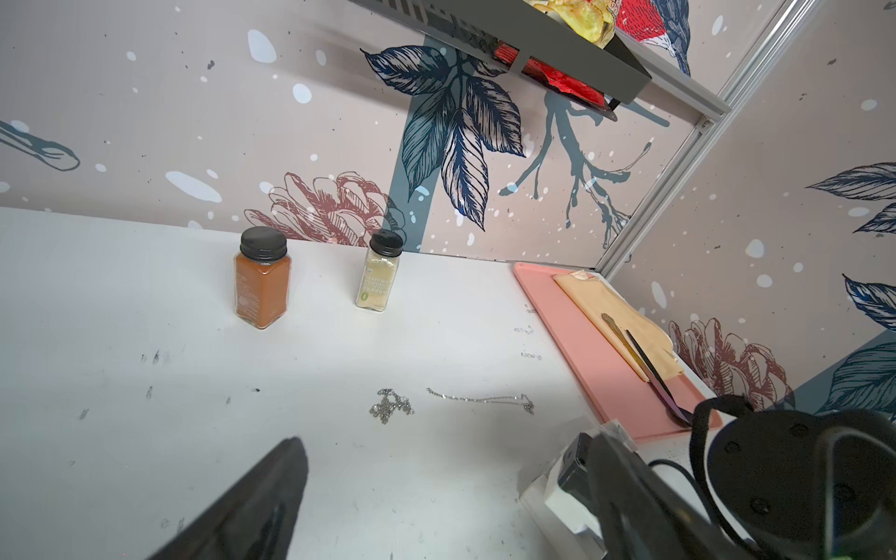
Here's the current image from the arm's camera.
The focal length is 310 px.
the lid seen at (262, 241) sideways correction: 7.5 inches to the left
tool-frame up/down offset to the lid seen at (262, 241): 1.2 inches down
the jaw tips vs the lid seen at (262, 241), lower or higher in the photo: lower
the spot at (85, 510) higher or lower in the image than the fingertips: lower
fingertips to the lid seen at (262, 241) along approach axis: 9.5 inches
